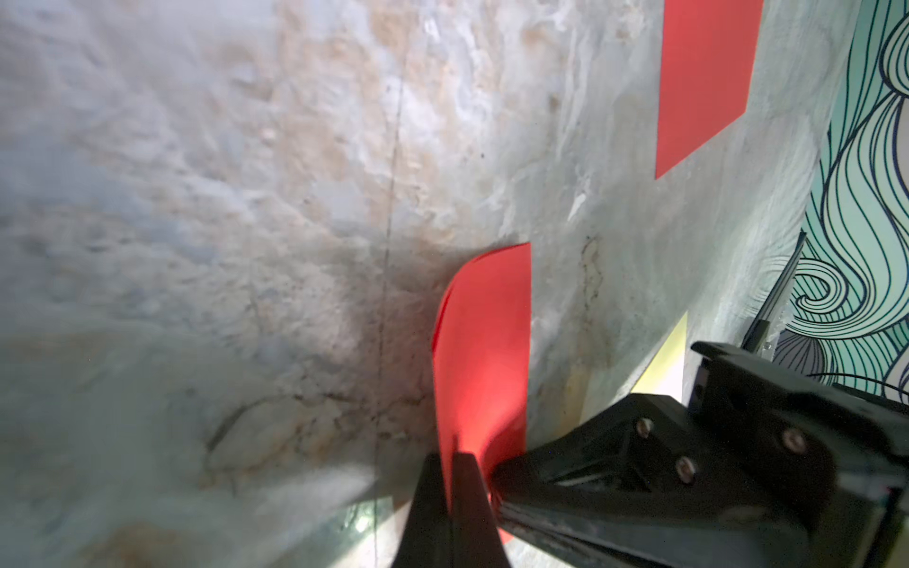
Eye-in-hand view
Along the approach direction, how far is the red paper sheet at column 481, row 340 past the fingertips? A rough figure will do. about 2 centimeters
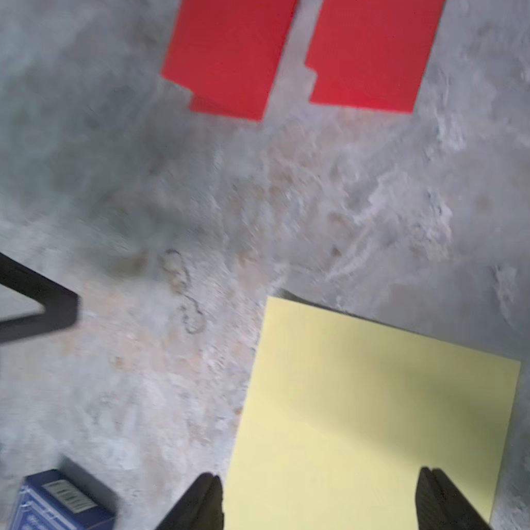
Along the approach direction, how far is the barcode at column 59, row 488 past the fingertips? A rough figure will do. about 7 centimeters
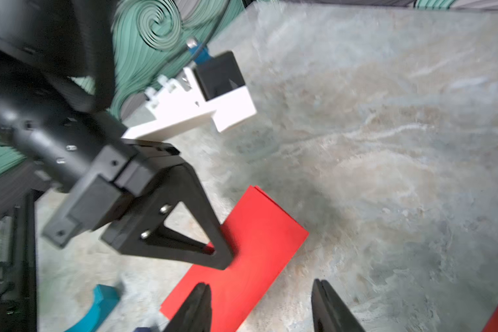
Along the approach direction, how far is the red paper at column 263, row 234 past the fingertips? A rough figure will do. about 7 centimeters
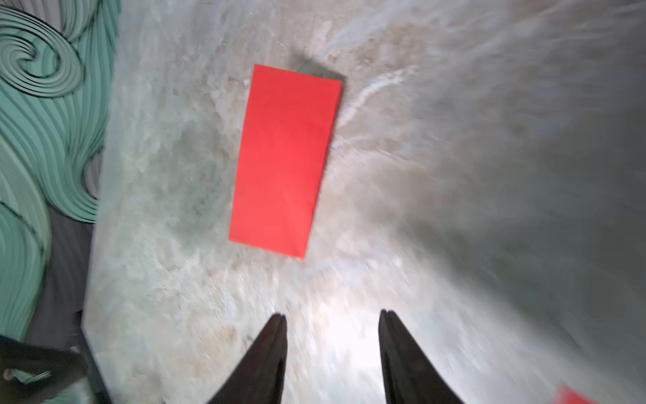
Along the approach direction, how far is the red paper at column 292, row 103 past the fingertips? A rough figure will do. about 10 centimeters
